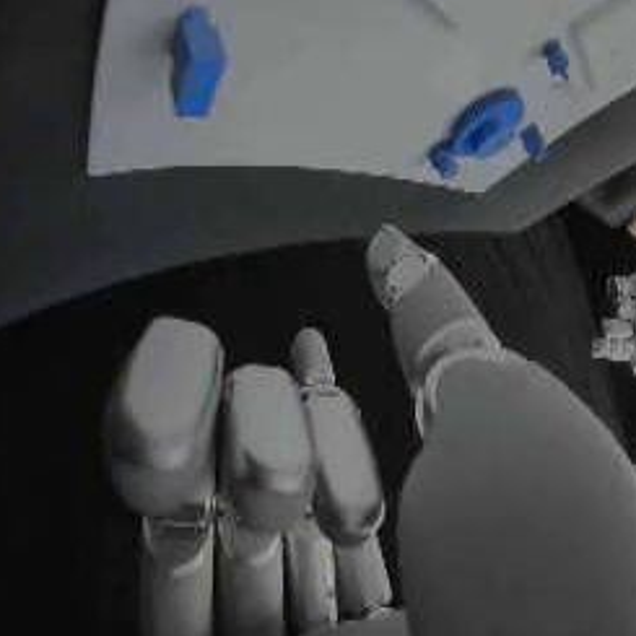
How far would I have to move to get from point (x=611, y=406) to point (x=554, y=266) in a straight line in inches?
approximately 45.6 inches
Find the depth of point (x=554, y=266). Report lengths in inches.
approximately 70.0 inches
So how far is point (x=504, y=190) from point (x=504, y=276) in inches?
approximately 38.5 inches
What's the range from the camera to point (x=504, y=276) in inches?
approximately 50.7 inches
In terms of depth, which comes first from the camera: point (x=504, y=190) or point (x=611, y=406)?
point (x=504, y=190)
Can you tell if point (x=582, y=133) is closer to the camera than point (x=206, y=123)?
no
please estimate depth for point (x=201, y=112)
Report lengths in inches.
approximately 4.6 inches
